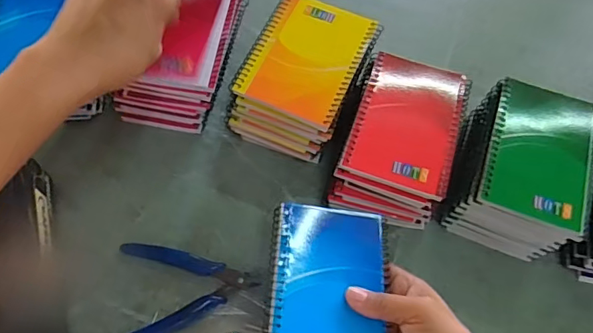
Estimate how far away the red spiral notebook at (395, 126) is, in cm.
43.8
